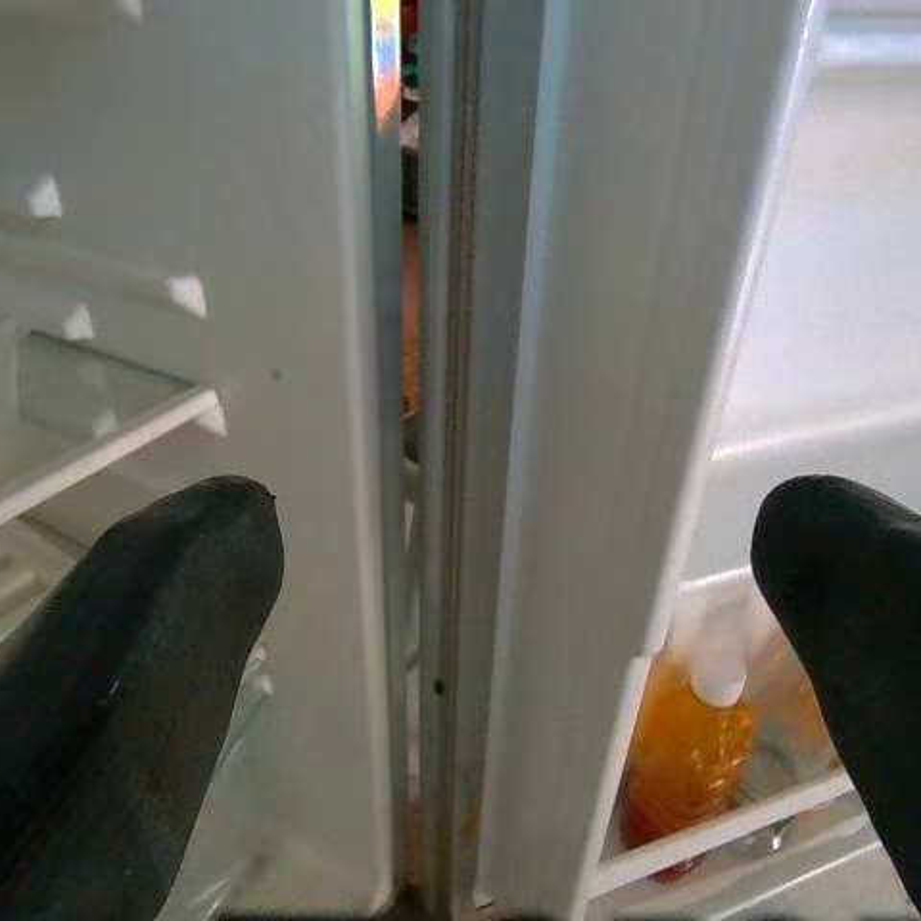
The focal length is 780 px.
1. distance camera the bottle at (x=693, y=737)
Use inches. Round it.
18 inches.
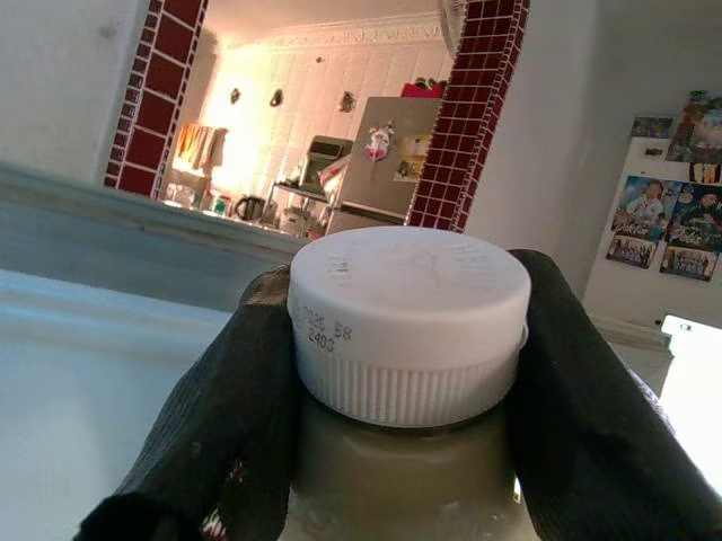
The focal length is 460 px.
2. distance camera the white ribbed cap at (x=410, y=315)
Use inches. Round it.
2 inches.
